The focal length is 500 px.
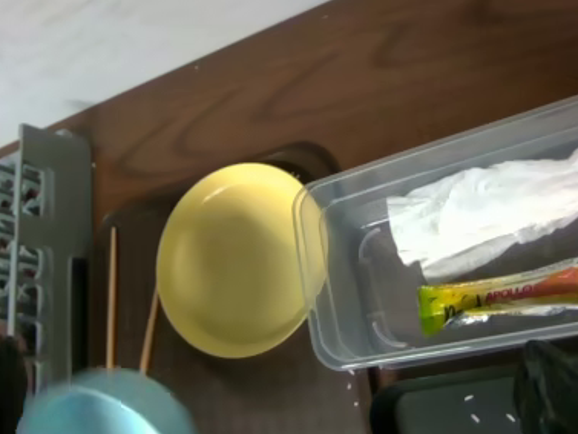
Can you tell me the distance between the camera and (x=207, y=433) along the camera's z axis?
1.514 feet

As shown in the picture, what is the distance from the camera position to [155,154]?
578 mm

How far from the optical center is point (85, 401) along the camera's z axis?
0.293 metres

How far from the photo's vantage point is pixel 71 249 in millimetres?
557

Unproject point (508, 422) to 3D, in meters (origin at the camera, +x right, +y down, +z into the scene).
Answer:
(0.156, 0.147, 0.367)

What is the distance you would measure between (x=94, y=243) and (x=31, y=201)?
3.37 inches

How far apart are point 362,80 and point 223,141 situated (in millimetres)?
162

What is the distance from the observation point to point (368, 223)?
0.432 meters

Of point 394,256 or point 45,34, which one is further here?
point 45,34

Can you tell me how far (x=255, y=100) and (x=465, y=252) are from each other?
0.273 meters

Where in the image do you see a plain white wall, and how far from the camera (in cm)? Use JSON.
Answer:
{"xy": [8, 19], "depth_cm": 48.7}

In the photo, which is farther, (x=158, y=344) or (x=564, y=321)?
(x=158, y=344)

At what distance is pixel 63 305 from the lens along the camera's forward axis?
1.736 ft

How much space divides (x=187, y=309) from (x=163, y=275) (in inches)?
1.73

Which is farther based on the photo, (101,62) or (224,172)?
(101,62)

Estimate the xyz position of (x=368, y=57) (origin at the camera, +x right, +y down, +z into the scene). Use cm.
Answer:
(7.8, -15.8, 49.2)

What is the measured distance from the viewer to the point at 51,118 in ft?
2.164

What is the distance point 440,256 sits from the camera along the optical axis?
0.397 m
